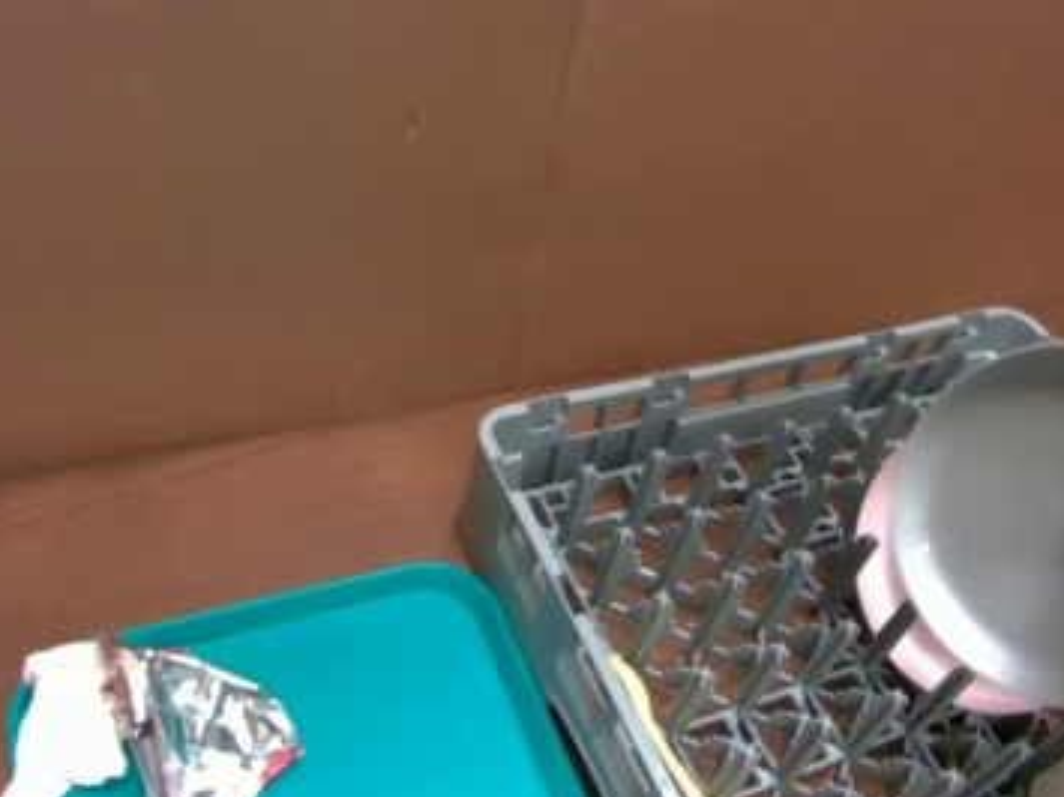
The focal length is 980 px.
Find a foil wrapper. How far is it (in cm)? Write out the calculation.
Location: (208, 735)
Edges: (131, 750), (266, 693)
Span in pixels = √((266 − 131)² + (750 − 693)²) = 147 px
Real span ≈ 7.7 cm
Depth = focal length × real span / span in pixels = 980 × 7.7 / 147 = 51.3 cm
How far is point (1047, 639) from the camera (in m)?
0.578
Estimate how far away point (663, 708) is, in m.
0.635
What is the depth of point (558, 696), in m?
0.595
